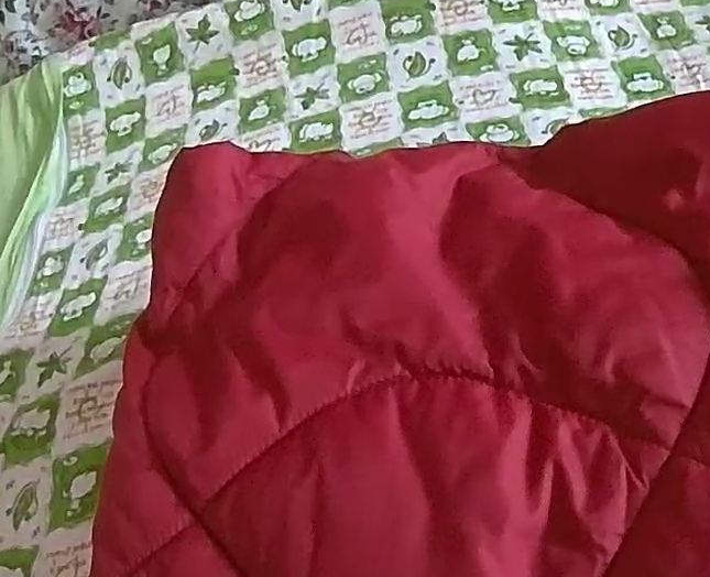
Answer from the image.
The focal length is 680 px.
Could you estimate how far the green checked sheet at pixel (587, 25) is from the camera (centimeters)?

48.3

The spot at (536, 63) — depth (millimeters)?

472

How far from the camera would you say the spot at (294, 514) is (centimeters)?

18.0

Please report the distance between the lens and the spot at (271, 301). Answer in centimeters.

23.0

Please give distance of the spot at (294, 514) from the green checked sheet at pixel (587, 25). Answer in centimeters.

45.1

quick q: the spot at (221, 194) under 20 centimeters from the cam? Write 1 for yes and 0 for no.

0

